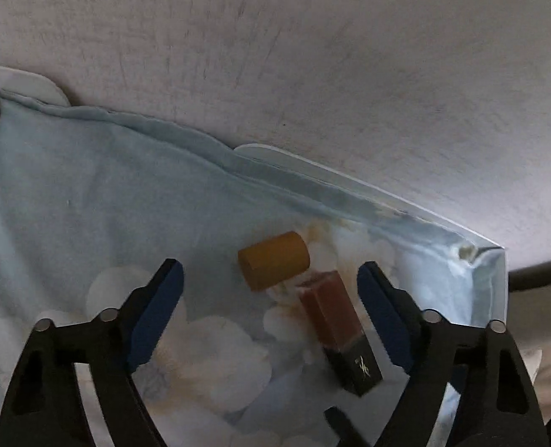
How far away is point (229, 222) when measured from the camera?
133mm

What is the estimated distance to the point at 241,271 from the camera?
13.0 cm

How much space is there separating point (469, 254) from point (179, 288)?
0.741ft

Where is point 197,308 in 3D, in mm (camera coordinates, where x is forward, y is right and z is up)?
(121, -38, -43)

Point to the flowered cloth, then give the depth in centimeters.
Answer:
(60, 211), 10.3 centimeters

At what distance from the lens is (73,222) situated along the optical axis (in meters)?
0.106

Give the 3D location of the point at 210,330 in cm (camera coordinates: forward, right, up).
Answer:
(12.0, -3.2, -5.5)

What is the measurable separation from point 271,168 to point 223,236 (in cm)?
4.4

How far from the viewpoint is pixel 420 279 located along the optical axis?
0.541 ft

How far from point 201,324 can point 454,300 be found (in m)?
0.193

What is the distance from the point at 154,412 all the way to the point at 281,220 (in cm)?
13.0

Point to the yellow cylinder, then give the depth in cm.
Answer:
[274,260], 12.3 cm

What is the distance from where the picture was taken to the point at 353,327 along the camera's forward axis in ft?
0.400

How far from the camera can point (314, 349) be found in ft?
0.433

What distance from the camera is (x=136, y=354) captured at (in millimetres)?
64

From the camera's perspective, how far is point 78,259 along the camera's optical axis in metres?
0.105

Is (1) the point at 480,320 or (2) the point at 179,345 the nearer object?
(2) the point at 179,345

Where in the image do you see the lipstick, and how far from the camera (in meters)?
[334,326], 0.120 meters

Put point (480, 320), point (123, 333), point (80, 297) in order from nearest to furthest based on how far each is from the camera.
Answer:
point (123, 333) → point (80, 297) → point (480, 320)

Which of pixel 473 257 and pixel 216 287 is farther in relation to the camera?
pixel 473 257
